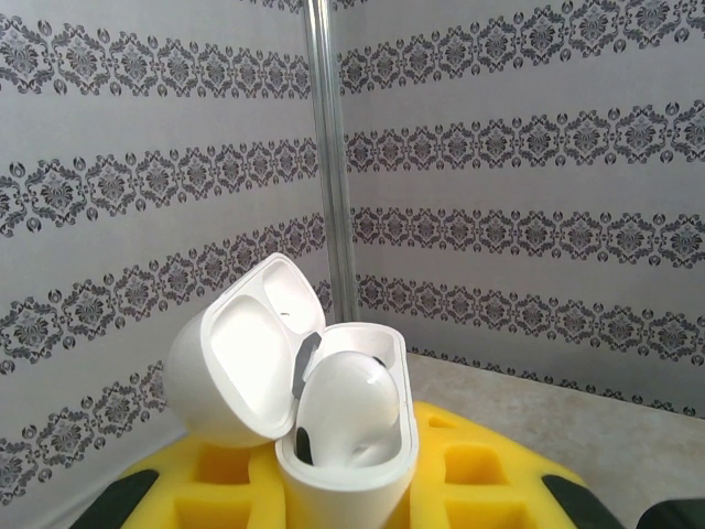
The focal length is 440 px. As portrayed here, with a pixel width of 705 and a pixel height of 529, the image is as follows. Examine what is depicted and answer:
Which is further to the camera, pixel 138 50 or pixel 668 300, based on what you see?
pixel 668 300

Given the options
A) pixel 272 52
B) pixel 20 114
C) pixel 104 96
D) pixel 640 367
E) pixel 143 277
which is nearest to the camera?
pixel 20 114

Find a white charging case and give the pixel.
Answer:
(350,464)

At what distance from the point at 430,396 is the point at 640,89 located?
478 millimetres

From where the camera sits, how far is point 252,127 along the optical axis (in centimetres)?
66.7

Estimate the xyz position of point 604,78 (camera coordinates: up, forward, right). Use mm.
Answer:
(239, 541, 327)

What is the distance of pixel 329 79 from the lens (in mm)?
755

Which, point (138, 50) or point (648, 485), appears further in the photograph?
point (138, 50)

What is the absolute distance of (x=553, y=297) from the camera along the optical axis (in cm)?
65.4

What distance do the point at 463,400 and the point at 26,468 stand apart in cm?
52.6

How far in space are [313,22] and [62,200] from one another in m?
0.501

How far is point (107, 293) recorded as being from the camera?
1.677 feet

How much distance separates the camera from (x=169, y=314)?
0.581m

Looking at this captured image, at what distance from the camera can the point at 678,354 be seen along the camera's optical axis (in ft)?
1.898

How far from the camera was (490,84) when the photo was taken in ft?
2.033

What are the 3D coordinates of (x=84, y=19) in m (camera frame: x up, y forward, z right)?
(0.269, 0.464, -0.282)

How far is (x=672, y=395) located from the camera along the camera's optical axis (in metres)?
0.595

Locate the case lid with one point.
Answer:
(237, 352)

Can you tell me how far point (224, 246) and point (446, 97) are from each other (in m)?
0.406
